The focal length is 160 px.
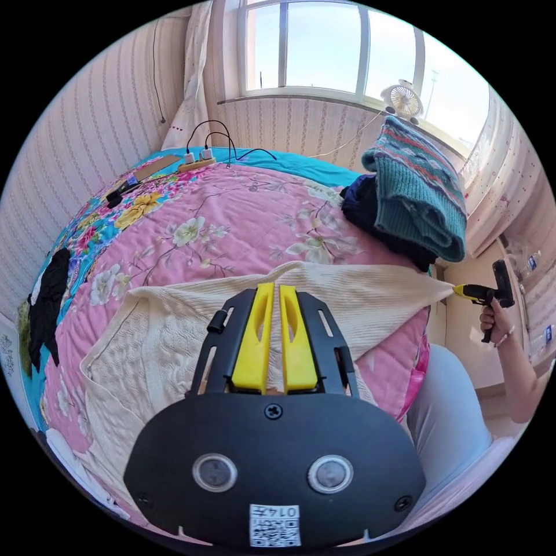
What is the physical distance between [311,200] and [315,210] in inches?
2.26

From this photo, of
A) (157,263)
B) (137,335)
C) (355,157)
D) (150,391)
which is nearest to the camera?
(150,391)

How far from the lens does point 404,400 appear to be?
0.683 feet

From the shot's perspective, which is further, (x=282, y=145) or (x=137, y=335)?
(x=282, y=145)

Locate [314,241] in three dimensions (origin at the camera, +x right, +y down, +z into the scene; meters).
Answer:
(0.079, -0.099, 0.371)

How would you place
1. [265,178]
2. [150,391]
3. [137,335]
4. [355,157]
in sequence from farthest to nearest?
[355,157] → [265,178] → [137,335] → [150,391]

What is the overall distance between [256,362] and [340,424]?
4.3 cm

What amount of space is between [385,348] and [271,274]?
25.9 centimetres

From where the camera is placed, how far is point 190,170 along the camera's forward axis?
2.067 feet

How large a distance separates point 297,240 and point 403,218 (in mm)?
245

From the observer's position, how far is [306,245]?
1.201 ft

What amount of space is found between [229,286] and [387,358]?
1.079ft

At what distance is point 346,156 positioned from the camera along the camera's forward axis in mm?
951

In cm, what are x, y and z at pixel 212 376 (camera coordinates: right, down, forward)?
(-2.9, 4.0, 6.0)

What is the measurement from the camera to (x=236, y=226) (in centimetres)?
39.6

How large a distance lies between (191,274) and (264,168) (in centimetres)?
54.0

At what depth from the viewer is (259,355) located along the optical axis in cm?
7.1

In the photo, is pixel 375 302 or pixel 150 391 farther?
pixel 375 302

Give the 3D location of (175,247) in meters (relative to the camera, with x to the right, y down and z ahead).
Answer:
(-0.265, -0.093, 0.354)

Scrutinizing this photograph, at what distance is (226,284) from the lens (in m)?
0.310

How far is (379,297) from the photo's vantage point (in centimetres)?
29.8

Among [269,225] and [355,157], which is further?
[355,157]

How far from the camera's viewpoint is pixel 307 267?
33.2 centimetres
